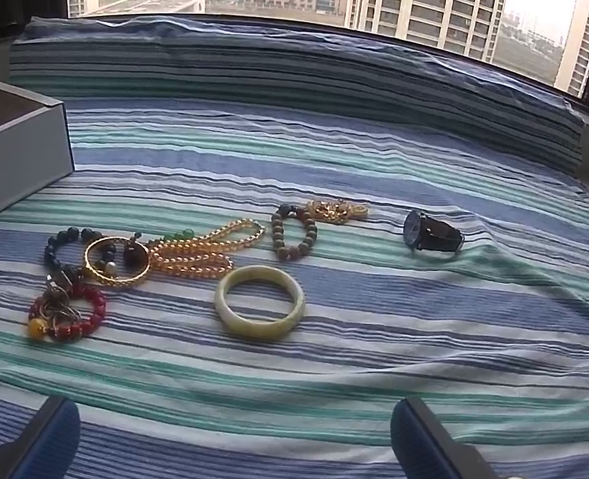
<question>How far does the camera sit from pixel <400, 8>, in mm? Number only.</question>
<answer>814</answer>
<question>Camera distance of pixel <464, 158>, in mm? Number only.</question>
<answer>695</answer>
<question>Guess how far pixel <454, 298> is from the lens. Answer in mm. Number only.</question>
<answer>415</answer>
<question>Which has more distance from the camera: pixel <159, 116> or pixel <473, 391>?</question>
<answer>pixel <159, 116></answer>
